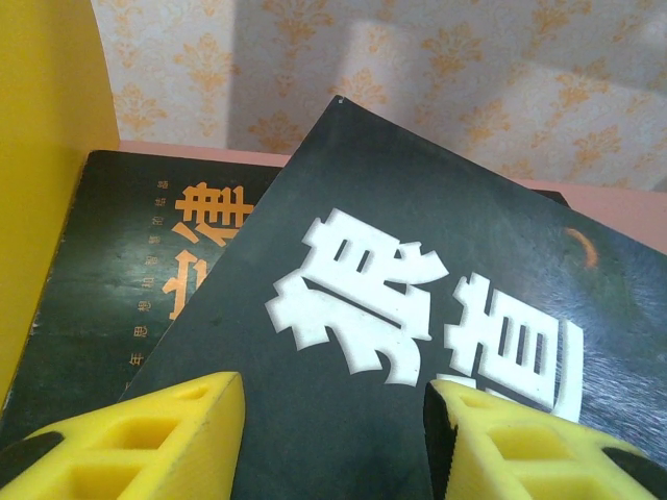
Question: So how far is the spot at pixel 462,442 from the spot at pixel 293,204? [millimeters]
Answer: approximately 83 millimeters

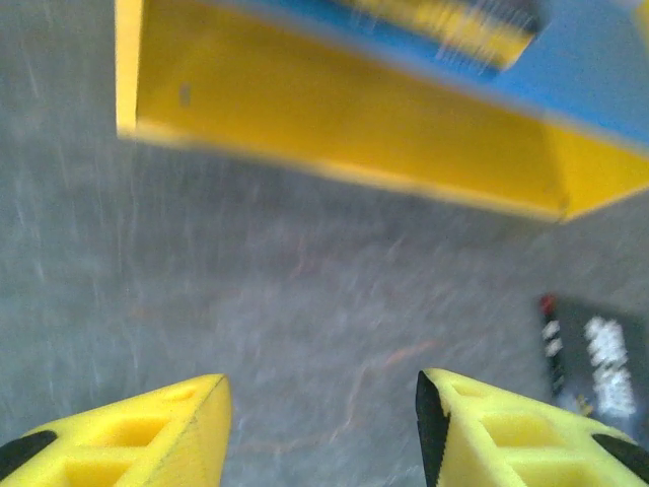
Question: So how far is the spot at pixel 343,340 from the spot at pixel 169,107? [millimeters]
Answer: approximately 220 millimeters

